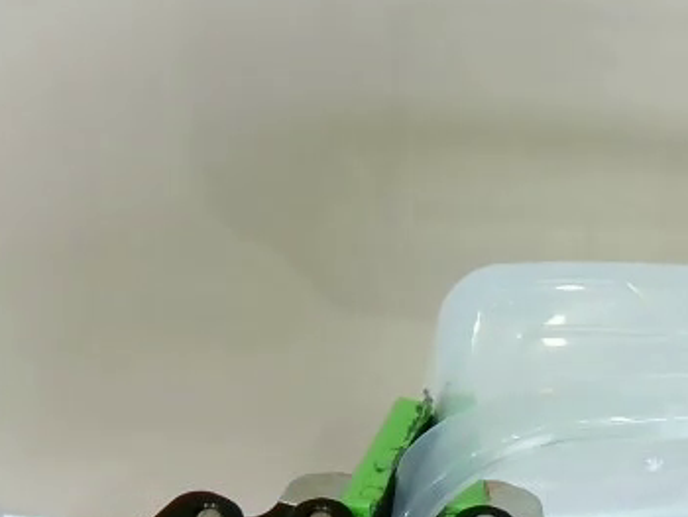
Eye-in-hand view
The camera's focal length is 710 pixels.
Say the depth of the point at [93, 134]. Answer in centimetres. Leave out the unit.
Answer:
31.4
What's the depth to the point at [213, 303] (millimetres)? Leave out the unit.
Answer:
349
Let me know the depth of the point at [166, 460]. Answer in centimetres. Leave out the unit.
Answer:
39.5
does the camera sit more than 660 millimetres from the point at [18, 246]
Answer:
no
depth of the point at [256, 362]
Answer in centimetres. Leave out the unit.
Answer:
36.4
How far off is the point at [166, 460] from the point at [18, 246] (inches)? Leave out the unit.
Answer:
5.9
